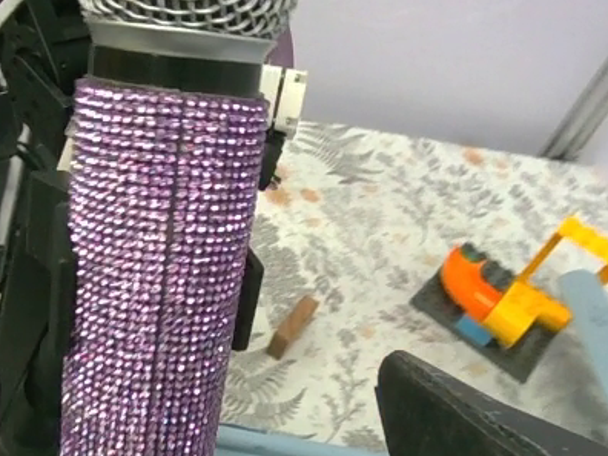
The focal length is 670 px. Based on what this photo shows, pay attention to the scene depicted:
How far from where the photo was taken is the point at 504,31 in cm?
89.4

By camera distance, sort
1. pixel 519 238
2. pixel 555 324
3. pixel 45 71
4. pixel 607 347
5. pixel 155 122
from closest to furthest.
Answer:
1. pixel 155 122
2. pixel 45 71
3. pixel 607 347
4. pixel 555 324
5. pixel 519 238

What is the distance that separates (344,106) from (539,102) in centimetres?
26.6

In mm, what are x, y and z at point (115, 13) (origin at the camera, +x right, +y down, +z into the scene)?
(-36, -41, 127)

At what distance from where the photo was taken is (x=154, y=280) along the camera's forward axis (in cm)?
13.3

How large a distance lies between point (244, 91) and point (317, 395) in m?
0.460

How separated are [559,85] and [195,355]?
92.2cm

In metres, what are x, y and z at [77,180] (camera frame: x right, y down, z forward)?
(-0.048, -0.010, 0.136)

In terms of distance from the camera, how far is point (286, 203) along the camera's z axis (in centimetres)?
73.6

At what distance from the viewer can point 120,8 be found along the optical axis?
12.6 centimetres

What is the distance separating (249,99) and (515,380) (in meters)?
0.579

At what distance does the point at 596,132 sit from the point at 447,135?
195 mm

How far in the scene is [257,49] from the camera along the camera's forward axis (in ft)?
0.442

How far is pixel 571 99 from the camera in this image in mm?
985

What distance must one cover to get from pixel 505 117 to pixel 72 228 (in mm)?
922

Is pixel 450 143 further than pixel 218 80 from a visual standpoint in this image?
Yes

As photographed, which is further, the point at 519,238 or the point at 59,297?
the point at 519,238

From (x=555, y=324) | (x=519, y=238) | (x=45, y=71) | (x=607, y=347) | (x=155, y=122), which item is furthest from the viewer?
(x=519, y=238)

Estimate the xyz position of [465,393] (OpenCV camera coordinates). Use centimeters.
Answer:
(2.7, 2.8, 11.6)

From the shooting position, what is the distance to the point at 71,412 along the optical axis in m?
0.145

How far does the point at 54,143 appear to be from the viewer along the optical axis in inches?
12.18

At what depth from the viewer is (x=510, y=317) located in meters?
0.615

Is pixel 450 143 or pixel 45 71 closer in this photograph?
pixel 45 71
